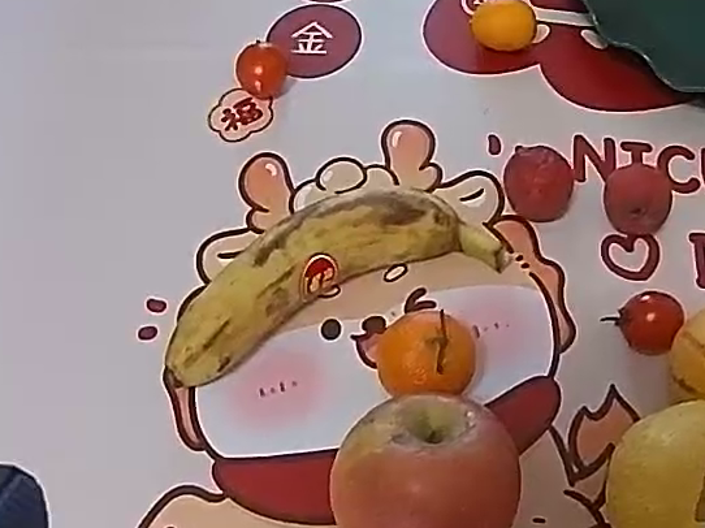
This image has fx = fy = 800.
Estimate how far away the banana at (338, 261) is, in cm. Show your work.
Physical size ≈ 13.3 cm
Opposite edges: (174, 326), (458, 215)
Size in the image = sqrt((458 - 174)^2 + (326 - 215)^2) = 305 px
Depth = focal length * physical size / size in the image = 800 * 13.3 / 305 = 34.9 cm
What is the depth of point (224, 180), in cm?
39.8
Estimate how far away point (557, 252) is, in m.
0.369
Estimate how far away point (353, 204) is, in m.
0.345
